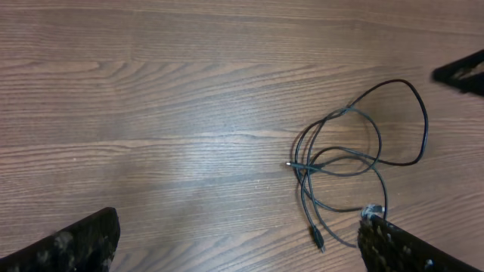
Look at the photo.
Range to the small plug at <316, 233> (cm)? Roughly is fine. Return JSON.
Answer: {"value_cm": 41}
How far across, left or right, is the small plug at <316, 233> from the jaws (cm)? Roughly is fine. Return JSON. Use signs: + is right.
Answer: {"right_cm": 12}
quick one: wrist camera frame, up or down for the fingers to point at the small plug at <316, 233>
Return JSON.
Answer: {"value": "down"}
